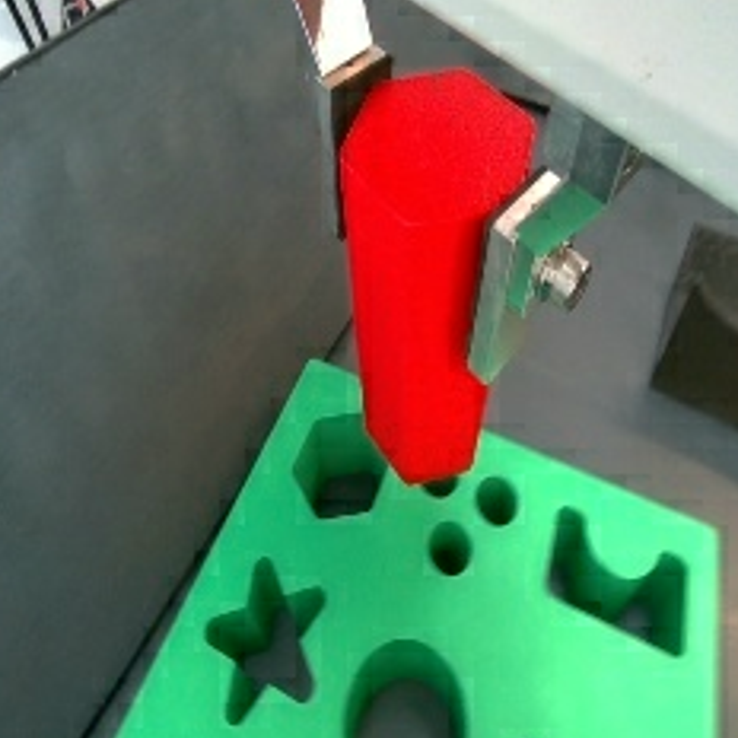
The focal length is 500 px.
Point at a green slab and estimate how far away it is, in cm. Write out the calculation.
Position in the image: (564, 621)
Edges: (201, 570), (717, 570)
Apparent span = 717 - 201 = 516 px
Actual span ≈ 24.8 cm
Distance from the camera = focal length × actual span / apparent span = 500 × 24.8 / 516 = 24.0 cm
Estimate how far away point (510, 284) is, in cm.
11.2
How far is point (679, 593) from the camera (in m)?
0.24
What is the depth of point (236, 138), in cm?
33.4
